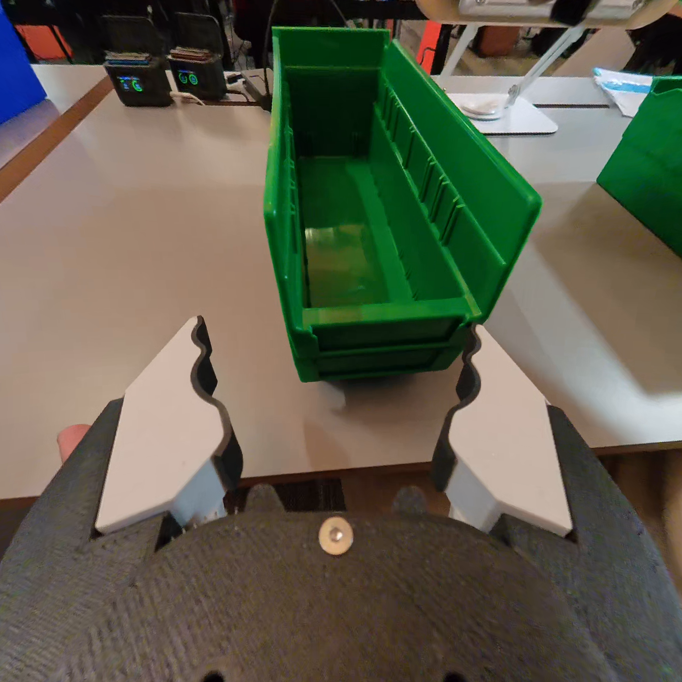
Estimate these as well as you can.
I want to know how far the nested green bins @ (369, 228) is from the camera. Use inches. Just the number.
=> 10.6
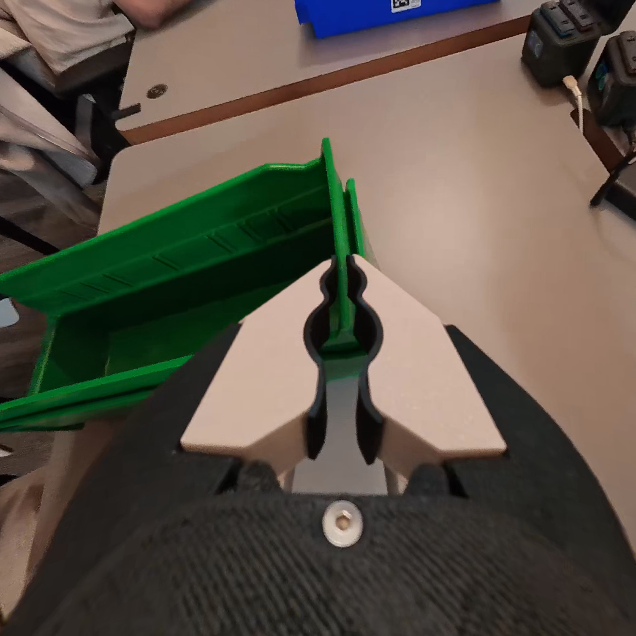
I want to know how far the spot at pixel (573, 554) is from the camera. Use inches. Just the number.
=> 2.0
